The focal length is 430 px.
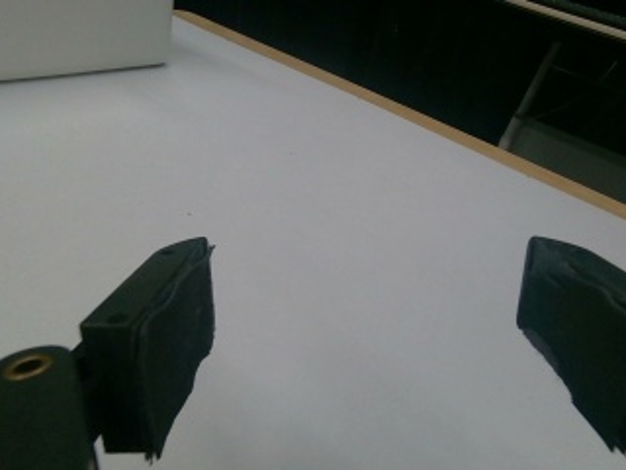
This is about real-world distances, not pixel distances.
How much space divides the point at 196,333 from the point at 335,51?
1660mm

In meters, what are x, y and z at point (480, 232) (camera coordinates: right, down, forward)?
(0.123, -0.002, 0.308)

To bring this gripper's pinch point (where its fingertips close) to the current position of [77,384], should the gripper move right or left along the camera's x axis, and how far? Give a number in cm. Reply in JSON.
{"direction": "left", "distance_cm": 4.5}

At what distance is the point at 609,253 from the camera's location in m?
0.321

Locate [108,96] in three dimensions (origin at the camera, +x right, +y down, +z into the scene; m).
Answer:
(-0.167, -0.113, 0.353)

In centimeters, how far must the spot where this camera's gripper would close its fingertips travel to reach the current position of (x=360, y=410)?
9.5

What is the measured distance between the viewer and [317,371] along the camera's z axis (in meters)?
0.189

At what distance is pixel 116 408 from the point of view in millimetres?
66

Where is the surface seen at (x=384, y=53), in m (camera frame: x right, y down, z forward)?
(0.266, -0.672, 1.565)

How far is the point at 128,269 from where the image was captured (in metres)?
0.213

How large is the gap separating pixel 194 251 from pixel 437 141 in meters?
0.384

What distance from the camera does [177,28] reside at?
1.771 feet

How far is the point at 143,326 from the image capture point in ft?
0.211

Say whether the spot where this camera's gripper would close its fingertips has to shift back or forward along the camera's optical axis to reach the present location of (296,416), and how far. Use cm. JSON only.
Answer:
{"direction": "forward", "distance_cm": 5.9}

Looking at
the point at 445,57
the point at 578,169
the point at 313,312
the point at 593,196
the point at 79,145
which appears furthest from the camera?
the point at 445,57

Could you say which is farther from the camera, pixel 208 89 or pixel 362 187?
pixel 208 89

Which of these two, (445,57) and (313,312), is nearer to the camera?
(313,312)

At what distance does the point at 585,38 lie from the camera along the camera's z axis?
0.924 meters

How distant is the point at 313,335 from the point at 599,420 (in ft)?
0.465

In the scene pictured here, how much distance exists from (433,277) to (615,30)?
128.6cm

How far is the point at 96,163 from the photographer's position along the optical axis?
27.7cm

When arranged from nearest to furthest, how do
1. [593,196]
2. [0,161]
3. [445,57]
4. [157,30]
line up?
[0,161], [157,30], [593,196], [445,57]

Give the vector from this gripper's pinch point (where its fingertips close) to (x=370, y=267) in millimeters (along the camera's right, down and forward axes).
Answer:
(22, 13, 141)

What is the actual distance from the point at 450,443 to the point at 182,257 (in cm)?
14.6

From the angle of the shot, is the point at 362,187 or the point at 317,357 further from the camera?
the point at 362,187

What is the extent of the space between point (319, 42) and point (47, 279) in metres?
1.581

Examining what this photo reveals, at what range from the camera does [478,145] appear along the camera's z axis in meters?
0.490
